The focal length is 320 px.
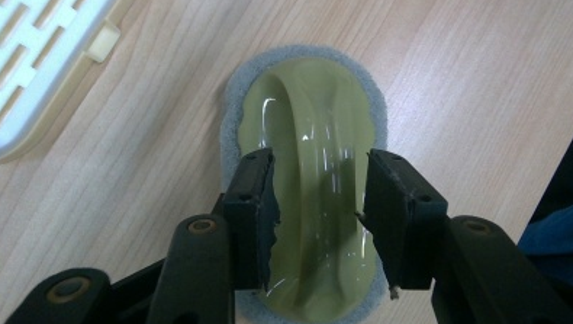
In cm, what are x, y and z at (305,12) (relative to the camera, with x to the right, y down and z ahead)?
(1.0, -7.9, 16.7)

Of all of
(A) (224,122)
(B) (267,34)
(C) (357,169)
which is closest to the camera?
(C) (357,169)

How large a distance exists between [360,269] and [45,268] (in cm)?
14.9

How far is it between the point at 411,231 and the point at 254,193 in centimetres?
3.8

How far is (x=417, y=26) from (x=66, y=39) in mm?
176

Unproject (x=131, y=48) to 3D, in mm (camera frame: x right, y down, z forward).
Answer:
(-77, -56, 158)

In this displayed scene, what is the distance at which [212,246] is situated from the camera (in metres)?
0.066

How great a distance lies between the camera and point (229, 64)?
0.163 meters

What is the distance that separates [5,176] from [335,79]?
16.1 cm

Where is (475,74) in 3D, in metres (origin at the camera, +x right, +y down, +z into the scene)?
(0.108, -0.050, 0.177)

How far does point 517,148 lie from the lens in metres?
0.179

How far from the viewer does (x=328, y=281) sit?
4.76 inches

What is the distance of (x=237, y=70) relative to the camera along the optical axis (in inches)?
5.79

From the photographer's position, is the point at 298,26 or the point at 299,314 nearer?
the point at 299,314

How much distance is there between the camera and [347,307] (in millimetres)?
126

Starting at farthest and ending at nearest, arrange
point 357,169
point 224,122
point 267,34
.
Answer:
1. point 267,34
2. point 224,122
3. point 357,169

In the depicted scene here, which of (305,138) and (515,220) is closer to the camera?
(305,138)

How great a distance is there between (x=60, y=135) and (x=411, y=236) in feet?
0.539

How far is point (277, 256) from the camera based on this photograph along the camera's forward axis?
0.404 ft

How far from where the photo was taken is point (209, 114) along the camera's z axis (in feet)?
0.530

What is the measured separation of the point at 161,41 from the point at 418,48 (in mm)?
137

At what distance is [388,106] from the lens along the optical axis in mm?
172

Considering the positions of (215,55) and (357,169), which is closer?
(357,169)
